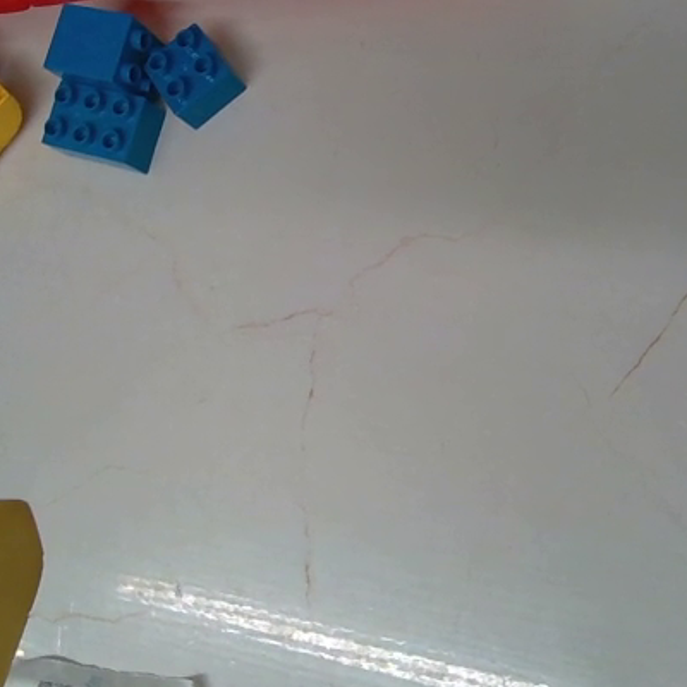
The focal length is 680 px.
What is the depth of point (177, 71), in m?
0.300
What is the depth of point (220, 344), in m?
0.302
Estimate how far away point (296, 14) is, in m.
0.312
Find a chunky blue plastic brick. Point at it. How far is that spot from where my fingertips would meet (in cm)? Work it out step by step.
Where the fingertips would meet: pixel (374, 536), depth ~ 9.4 cm
Chunky blue plastic brick: pixel (189, 72), depth ~ 29.9 cm
Ahead = object depth - fingertip depth = 29.9 - 9.4 = 20.5 cm
Right of the fingertips ~ -7.9 cm
Down from the fingertips ~ -13.2 cm
Distance = sqrt(ahead**2 + right**2 + down**2) = sqrt(20.5**2 + (-7.9)**2 + (-13.2)**2) = 25.6 cm
